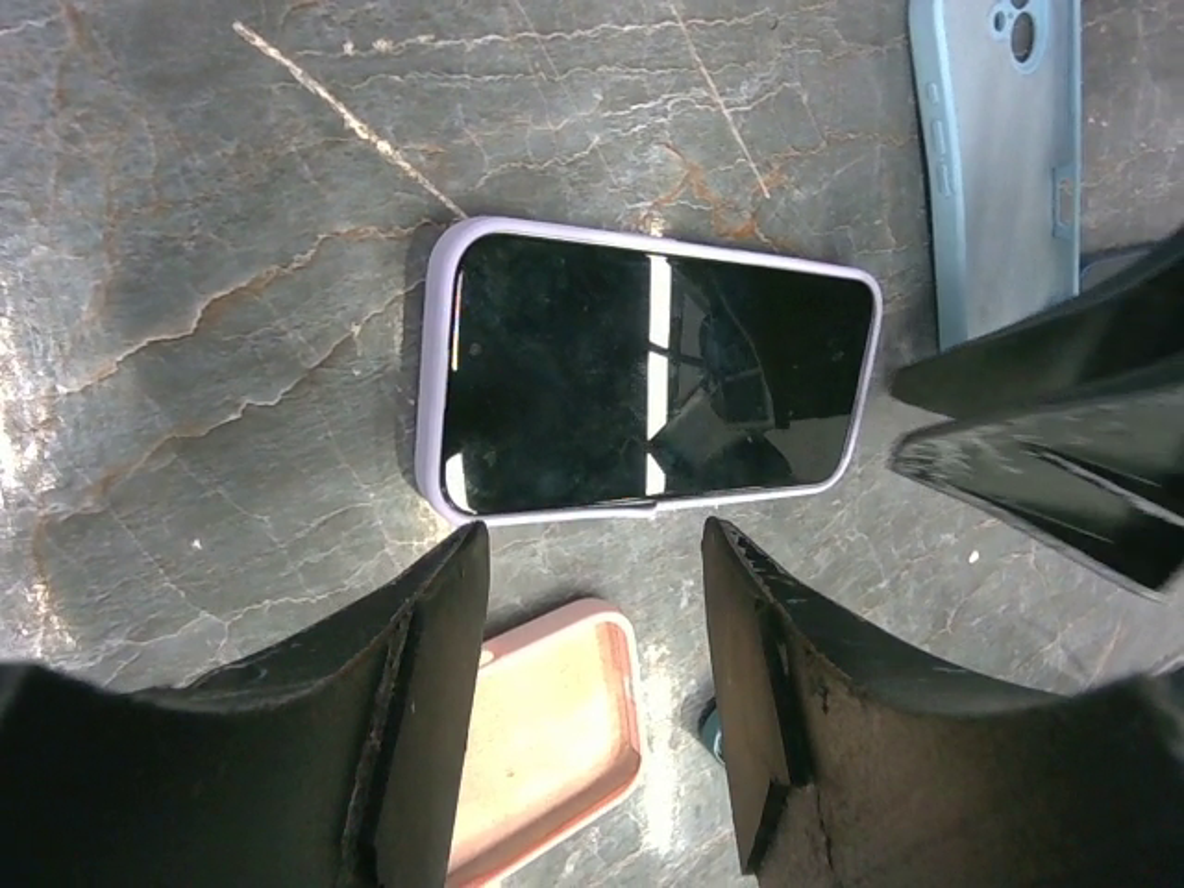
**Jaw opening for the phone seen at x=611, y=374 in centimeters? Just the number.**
7.6

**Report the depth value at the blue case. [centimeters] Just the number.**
25.8

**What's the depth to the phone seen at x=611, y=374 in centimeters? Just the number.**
19.1

